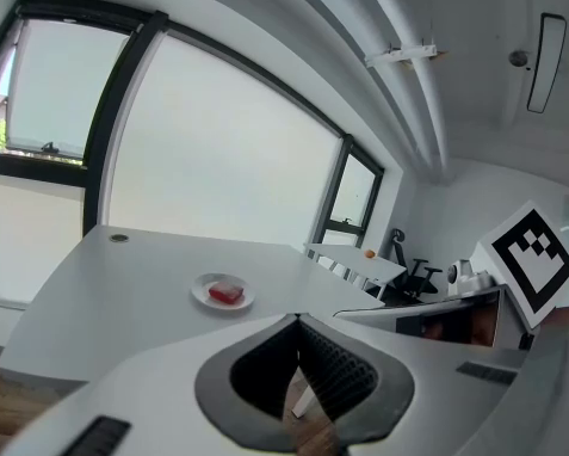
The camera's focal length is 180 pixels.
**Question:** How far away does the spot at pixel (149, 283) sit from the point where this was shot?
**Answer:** Approx. 0.356 m

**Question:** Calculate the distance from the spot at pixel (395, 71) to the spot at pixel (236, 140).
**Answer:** Approx. 1.110 m

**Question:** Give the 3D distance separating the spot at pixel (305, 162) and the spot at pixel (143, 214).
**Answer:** Approx. 1.193 m

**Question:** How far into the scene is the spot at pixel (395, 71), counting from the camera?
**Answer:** Approx. 0.785 m

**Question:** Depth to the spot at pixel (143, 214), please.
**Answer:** Approx. 0.873 m

